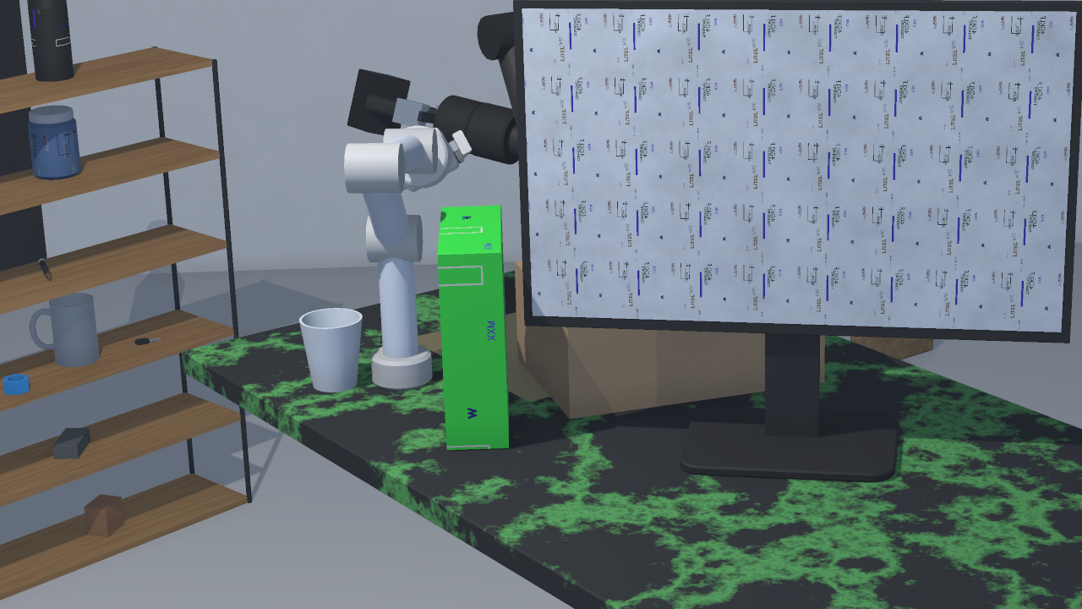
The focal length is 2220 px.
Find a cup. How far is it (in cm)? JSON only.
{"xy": [332, 348], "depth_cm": 248.5}
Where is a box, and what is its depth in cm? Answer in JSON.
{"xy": [376, 89], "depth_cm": 306.9}
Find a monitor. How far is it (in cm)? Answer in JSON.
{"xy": [800, 189], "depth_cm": 222.0}
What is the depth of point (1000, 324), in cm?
222.7
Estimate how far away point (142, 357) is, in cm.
363.1
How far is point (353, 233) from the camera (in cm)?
508.4
